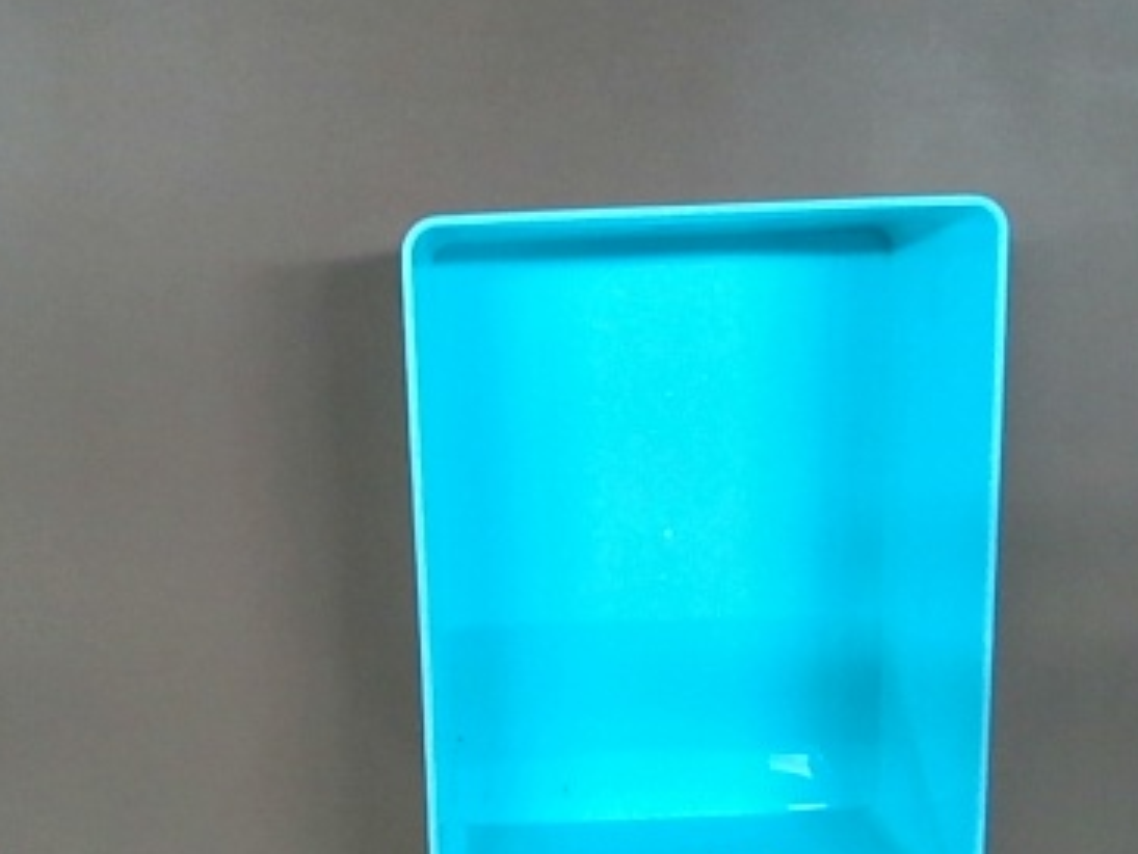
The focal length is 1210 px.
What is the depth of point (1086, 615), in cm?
60.5
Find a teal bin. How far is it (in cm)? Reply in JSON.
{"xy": [699, 222], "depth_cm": 50.2}
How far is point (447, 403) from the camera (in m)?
0.589
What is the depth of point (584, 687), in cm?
61.5
